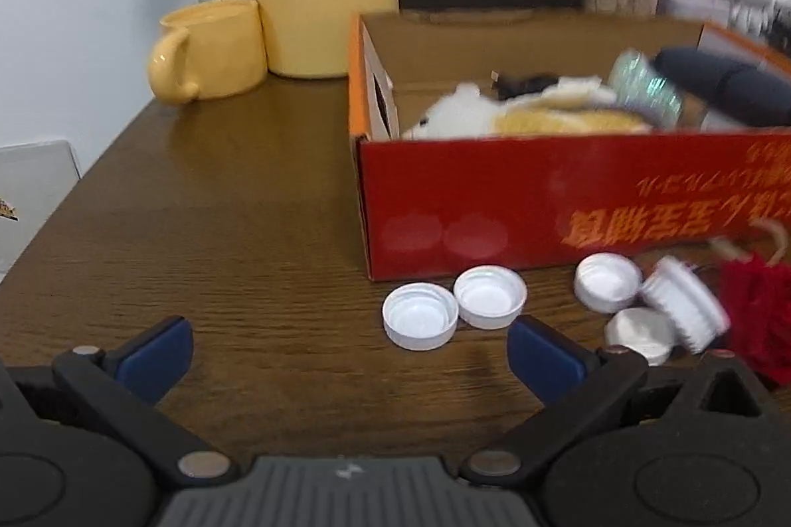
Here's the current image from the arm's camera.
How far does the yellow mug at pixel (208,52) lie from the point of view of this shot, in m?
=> The camera is 0.419 meters from the yellow mug at pixel (208,52).
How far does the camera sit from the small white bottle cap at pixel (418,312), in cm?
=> I'd say 19.5 centimeters.
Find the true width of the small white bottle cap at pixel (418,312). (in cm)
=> Something like 3.0 centimeters.
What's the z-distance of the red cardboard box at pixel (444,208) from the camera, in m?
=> Around 0.195 meters.
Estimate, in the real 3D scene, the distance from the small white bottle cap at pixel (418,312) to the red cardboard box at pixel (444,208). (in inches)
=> ~1.7 inches
